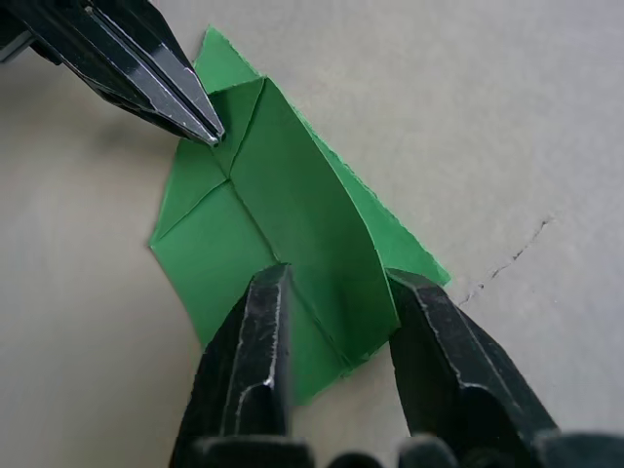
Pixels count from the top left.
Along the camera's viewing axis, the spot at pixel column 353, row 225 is 10.5cm out.
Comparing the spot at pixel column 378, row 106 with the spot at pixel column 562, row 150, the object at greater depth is the spot at pixel column 378, row 106.
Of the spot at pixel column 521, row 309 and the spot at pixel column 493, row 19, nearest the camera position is the spot at pixel column 521, row 309.
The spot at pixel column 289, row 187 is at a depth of 11.8cm.
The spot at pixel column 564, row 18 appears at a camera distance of 10.8cm.
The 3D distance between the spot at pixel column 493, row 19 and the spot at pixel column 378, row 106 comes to 4.4cm.
